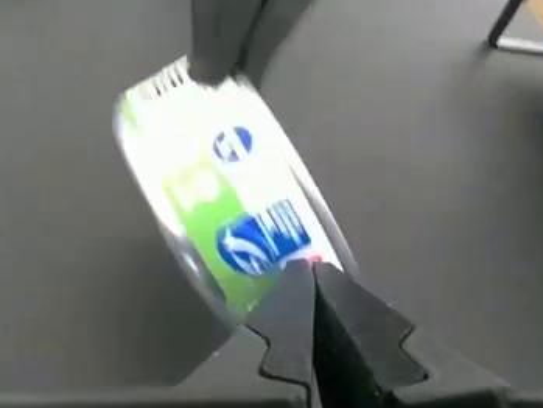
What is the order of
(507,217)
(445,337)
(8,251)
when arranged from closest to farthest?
(8,251) < (445,337) < (507,217)

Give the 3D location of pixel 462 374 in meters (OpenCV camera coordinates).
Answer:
(0.023, 0.021, 0.062)

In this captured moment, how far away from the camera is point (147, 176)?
0.12m

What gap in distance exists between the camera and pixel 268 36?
120 millimetres

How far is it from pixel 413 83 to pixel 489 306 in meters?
0.13

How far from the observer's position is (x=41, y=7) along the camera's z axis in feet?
0.80

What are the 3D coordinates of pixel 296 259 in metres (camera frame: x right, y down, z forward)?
(0.005, 0.012, 0.108)

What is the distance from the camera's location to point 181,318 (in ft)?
0.55

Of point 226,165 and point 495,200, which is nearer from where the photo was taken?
point 226,165

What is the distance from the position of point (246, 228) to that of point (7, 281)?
9.4 centimetres

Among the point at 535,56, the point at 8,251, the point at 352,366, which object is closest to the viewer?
the point at 352,366

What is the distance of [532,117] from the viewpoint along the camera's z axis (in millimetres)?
289

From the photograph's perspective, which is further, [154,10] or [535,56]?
[535,56]

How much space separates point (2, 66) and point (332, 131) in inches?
5.89

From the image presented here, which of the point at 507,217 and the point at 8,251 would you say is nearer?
the point at 8,251

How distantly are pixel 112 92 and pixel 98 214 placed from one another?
0.211 feet

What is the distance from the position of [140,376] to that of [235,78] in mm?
95

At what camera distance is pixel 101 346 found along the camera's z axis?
157 millimetres

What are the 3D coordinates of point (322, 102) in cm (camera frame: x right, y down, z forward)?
(2.5, -5.1, 25.1)

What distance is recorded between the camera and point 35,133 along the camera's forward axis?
19.7 cm

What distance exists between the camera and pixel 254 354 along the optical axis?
0.07 metres

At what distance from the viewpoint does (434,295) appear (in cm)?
20.0

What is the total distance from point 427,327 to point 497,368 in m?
0.03
